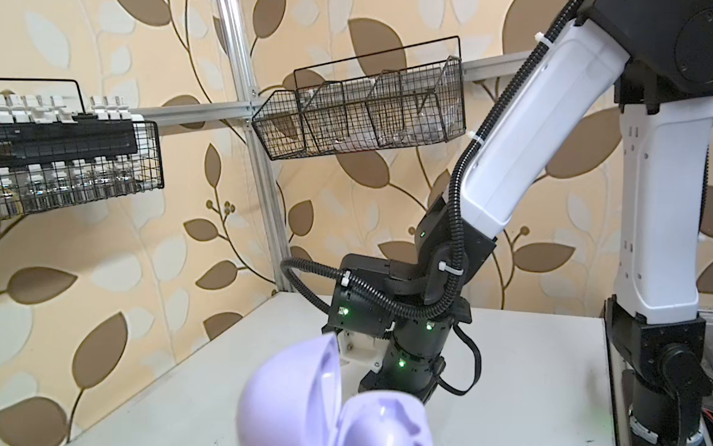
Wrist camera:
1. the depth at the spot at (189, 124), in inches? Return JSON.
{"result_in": 33.4}
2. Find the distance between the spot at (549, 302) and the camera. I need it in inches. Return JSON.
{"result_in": 30.1}
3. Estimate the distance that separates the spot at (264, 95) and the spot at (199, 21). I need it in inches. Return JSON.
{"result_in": 7.0}
